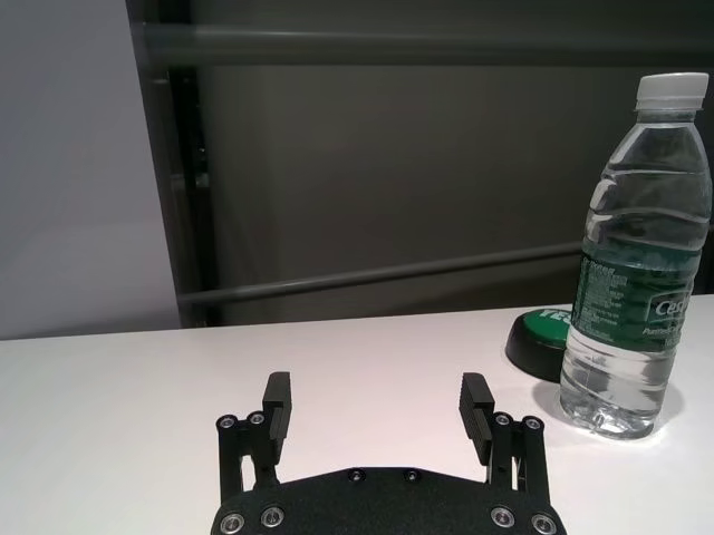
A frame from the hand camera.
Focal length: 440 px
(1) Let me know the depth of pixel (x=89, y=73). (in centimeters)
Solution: 39.1cm.
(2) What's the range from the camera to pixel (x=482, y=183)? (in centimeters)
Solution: 93.6cm.
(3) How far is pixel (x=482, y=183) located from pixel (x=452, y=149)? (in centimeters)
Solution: 10.4cm.
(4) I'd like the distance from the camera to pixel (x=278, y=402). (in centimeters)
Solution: 15.5cm.
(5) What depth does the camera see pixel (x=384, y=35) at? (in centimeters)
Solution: 59.4cm.
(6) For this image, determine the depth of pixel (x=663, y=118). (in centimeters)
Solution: 24.5cm.
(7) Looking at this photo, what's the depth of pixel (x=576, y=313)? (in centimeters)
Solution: 29.5cm.
